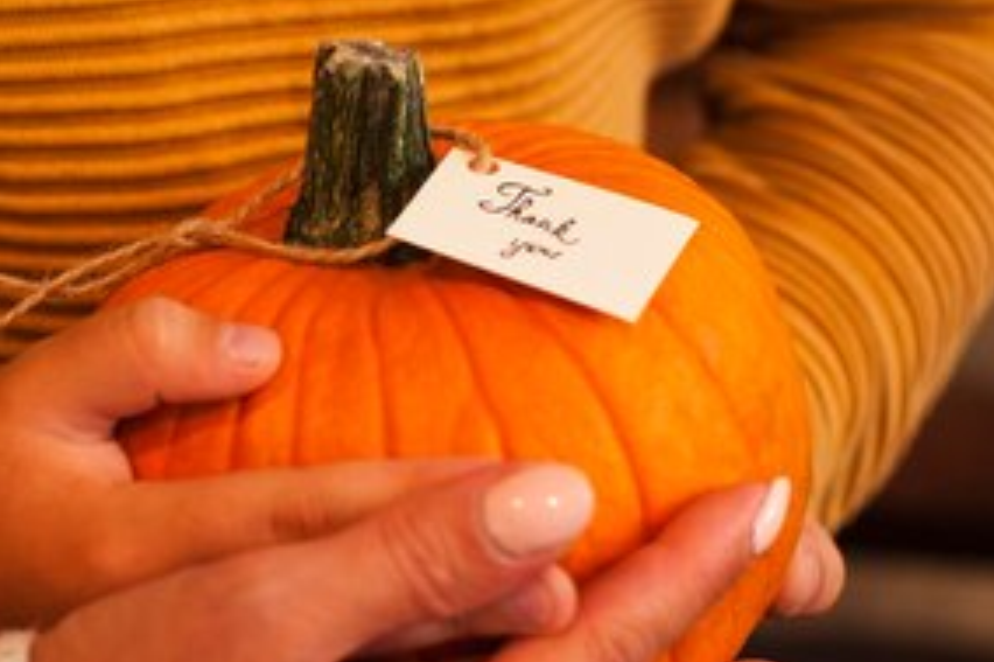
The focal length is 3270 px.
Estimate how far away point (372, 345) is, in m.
0.689
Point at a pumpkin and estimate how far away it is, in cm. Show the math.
Position in the image: (495, 345)
Opposite edges: (173, 260), (803, 464)
Span in the image = sqrt((803 - 173)**2 + (464 - 260)**2) = 662 px
True span ~ 13.9 cm
Depth = focal length * true span / span in the image = 3270 * 13.9 / 662 = 68.7 cm
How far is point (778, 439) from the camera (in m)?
0.705
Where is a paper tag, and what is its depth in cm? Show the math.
Position in the image: (547, 232)
Opposite edges: (411, 201), (673, 264)
Span in the image = sqrt((673 - 411)**2 + (264 - 201)**2) = 269 px
True span ~ 5.6 cm
Depth = focal length * true span / span in the image = 3270 * 5.6 / 269 = 68.1 cm
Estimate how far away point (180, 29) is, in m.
0.776
